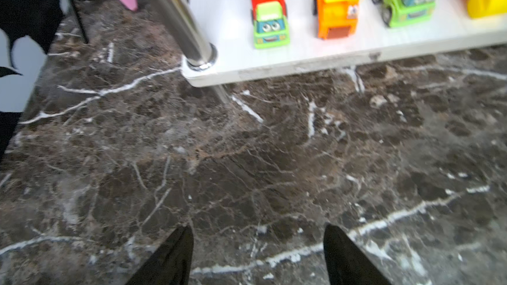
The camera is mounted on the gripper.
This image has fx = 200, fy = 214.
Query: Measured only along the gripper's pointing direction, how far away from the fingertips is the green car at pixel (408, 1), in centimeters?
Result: 10.0 cm
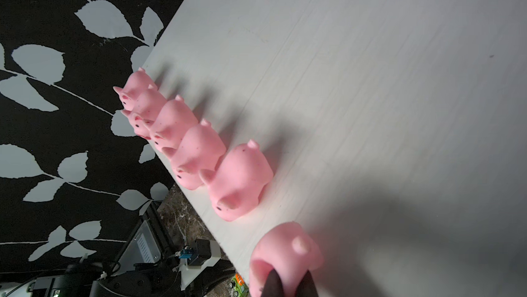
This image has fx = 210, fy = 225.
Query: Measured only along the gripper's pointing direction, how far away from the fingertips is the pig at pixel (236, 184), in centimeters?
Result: 3.7 cm
